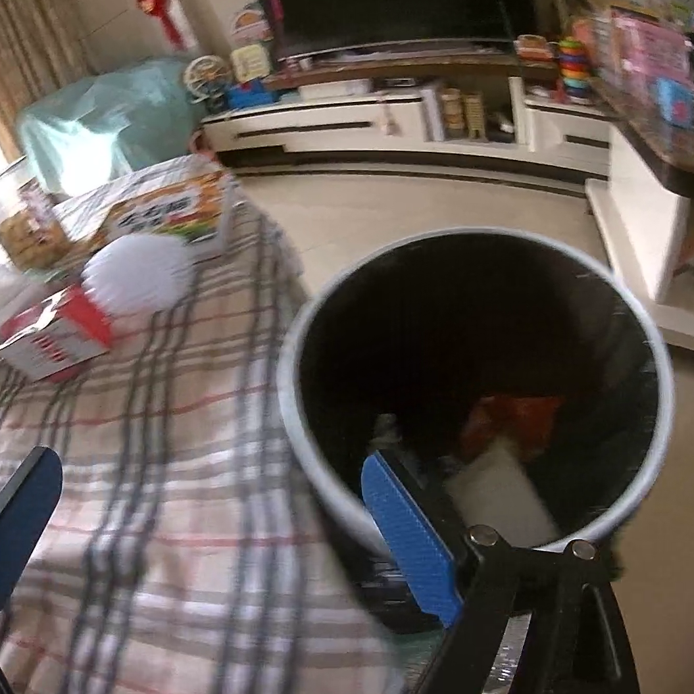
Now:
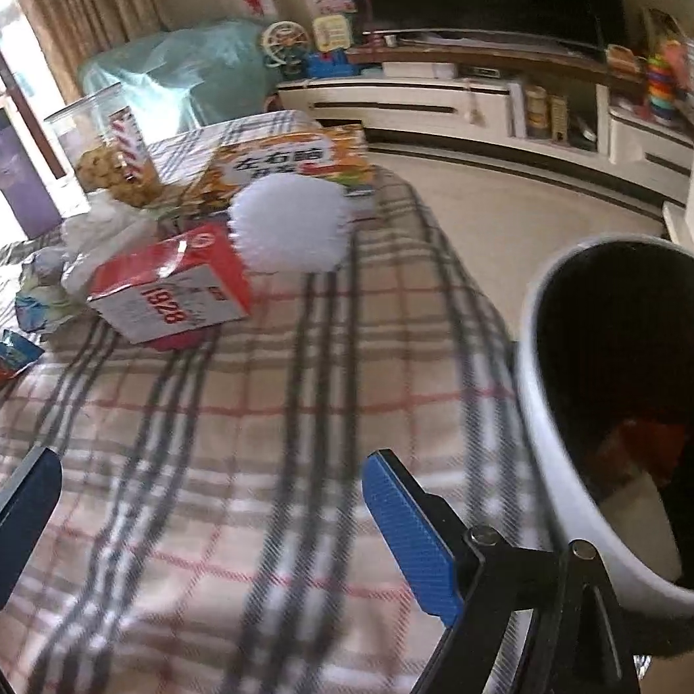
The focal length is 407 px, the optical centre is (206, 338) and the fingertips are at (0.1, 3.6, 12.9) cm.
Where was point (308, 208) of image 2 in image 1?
[147, 262]
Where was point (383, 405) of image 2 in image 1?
[186, 406]
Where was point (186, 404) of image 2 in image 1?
[64, 420]
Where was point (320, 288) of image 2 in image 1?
[161, 323]
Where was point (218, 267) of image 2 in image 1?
[78, 317]
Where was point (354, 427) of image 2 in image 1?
[167, 425]
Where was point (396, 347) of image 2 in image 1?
[201, 362]
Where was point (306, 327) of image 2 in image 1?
[144, 355]
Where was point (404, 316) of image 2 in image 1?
[216, 337]
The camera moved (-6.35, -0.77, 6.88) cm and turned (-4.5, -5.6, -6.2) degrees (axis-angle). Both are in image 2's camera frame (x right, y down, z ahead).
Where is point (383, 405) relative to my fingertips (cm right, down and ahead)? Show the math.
Same point in image 1: (186, 406)
Lens distortion: too large to triangulate
Estimated depth ≈ 15.1 cm
Right of the camera ≈ 7.1 cm
Down from the camera ≈ 2.7 cm
From the fingertips = (right, down, depth) − fingertips = (7.1, 2.7, 15.1) − (0.1, 3.6, 12.9) = (7.0, -0.9, 2.2) cm
Between the fingers? no
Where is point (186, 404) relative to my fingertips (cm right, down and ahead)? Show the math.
Same point in image 1: (64, 420)
Lens distortion: too large to triangulate
Estimated depth ≈ 19.9 cm
Right of the camera = (x − centre x) × depth / focal length = (186 − 206) × 19.9 / 407 = -1.0 cm
Down from the camera = (y − centre y) × depth / focal length = (404 − 338) × 19.9 / 407 = 3.2 cm
From the fingertips = (right, down, depth) − fingertips = (-1.0, 3.2, 19.9) − (0.1, 3.6, 12.9) = (-1.1, -0.4, 7.0) cm
Between the fingers? no
